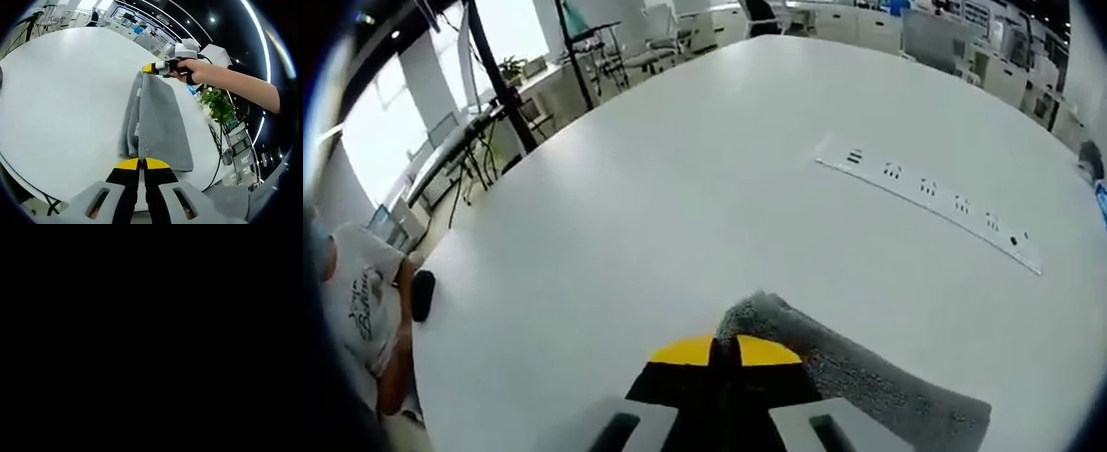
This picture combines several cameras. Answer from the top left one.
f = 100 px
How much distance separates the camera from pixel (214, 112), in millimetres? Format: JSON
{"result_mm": 670}
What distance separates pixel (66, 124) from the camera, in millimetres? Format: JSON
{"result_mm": 111}
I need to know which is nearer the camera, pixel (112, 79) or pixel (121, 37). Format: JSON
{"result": "pixel (112, 79)"}
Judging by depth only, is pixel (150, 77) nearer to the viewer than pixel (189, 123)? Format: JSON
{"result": true}
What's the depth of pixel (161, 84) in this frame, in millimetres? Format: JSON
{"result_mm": 359}
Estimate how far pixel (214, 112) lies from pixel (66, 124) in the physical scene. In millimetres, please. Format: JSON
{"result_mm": 878}
